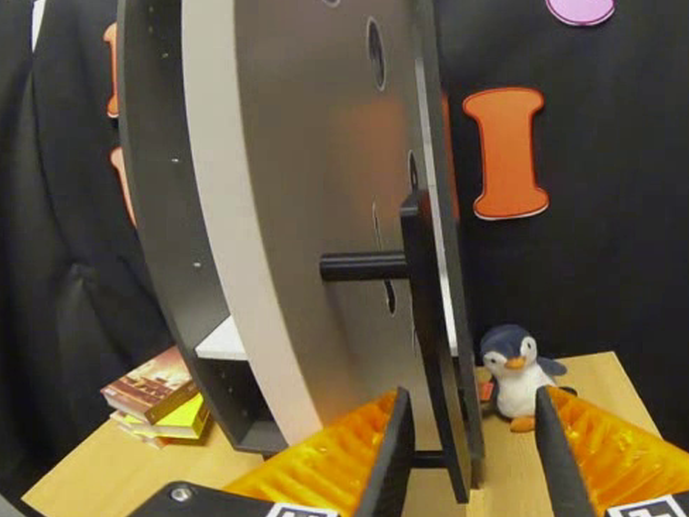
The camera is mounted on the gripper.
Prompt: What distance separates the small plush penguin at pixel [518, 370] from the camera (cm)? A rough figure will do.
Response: 72 cm

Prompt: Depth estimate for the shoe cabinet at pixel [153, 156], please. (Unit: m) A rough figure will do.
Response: 0.55 m

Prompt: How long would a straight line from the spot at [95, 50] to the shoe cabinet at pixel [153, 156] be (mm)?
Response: 822 mm

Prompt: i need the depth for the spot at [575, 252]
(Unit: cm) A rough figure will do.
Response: 89 cm

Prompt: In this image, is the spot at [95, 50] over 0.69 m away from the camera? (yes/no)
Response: Yes

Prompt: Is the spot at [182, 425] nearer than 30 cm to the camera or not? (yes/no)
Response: No

